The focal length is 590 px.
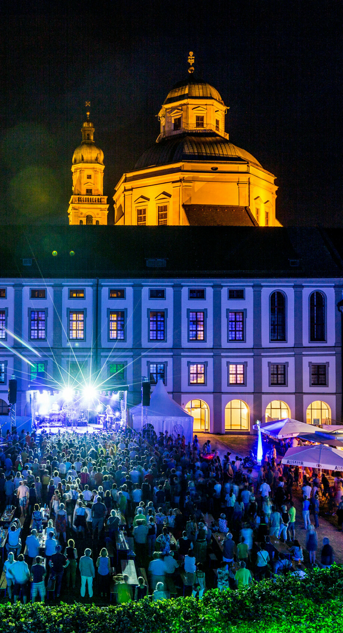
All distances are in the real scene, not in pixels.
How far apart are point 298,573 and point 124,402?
949 inches

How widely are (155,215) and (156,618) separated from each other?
49358 millimetres

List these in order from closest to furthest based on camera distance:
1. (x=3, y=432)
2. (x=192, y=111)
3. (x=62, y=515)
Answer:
(x=62, y=515) → (x=3, y=432) → (x=192, y=111)

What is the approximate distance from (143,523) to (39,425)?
61.9ft

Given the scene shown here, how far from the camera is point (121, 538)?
1471cm

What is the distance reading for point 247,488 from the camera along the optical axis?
18859 millimetres

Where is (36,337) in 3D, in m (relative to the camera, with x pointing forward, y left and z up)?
(40.19, 9.19, -1.44)

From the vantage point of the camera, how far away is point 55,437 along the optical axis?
92.8ft

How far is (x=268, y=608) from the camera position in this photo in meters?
9.46

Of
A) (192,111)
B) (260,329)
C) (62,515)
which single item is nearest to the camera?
(62,515)

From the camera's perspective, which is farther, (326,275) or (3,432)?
(326,275)

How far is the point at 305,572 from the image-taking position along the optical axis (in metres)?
11.2

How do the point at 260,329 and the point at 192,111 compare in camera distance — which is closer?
the point at 260,329

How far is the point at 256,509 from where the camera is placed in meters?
18.3

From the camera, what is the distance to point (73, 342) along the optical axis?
40.1 m

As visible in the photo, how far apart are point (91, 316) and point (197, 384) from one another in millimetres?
8559

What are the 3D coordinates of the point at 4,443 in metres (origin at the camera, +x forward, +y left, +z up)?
(25.44, 7.18, -5.48)

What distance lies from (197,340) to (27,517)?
2362 centimetres

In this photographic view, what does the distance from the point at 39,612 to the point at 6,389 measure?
3141 centimetres

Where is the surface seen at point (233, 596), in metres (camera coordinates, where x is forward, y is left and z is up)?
(9.68, -1.02, -4.59)

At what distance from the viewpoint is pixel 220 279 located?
4044 cm

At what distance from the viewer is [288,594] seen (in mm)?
9820

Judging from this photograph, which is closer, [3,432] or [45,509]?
[45,509]
